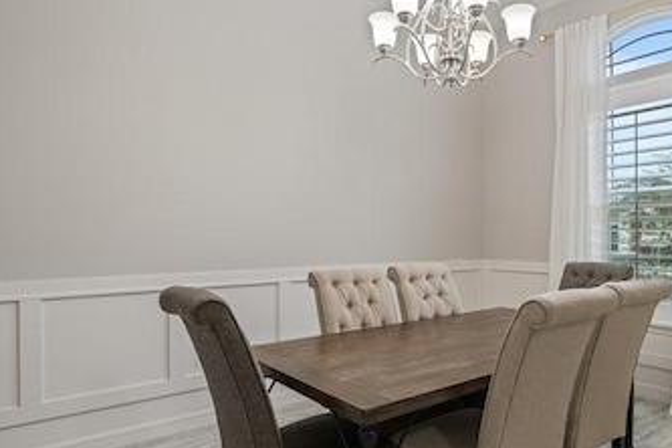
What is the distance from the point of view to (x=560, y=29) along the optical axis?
3786 mm

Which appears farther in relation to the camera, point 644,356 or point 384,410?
point 644,356

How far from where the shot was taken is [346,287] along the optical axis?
2.59 m

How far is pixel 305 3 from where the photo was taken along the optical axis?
370 centimetres

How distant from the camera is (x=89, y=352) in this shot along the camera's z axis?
301 centimetres

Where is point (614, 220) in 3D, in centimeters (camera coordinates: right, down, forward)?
(211, -2, 350)

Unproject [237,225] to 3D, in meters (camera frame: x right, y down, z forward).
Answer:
(-0.58, 0.01, 3.44)

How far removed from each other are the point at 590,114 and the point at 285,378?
3.03 m

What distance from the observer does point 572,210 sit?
3631mm

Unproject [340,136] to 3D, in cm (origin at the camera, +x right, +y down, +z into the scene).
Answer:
(7, -64, 383)

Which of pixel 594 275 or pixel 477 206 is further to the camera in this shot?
pixel 477 206

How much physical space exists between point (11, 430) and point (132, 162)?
147 centimetres

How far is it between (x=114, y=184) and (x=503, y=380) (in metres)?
2.45

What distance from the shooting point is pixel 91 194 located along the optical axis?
120 inches

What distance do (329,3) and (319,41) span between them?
0.31 m

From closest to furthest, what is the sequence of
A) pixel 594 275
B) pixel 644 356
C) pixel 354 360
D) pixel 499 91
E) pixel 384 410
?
1. pixel 384 410
2. pixel 354 360
3. pixel 594 275
4. pixel 644 356
5. pixel 499 91

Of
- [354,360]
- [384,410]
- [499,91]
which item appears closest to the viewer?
[384,410]

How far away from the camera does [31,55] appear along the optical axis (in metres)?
2.91

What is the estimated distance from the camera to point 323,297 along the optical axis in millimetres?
2504

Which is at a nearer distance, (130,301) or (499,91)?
(130,301)

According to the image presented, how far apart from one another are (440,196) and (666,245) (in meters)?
1.83

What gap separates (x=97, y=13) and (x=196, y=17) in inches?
20.5

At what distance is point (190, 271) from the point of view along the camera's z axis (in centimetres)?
328
